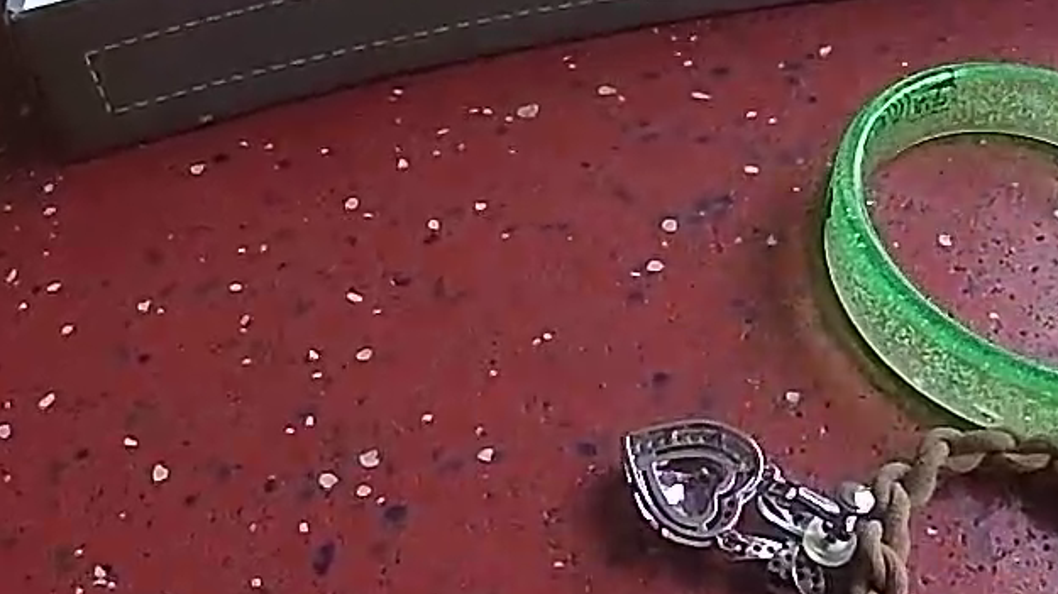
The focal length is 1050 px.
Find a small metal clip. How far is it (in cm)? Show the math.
Position in the image: (710, 486)
Edge pixels: (623, 454), (853, 554)
Span in the image = √((853 − 623)² + (554 − 454)²) = 251 px
True span ≈ 3.3 cm
Depth = focal length × true span / span in the image = 1050 × 3.3 / 251 = 13.8 cm
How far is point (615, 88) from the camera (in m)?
0.190
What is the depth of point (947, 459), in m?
0.143
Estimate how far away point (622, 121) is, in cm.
18.5
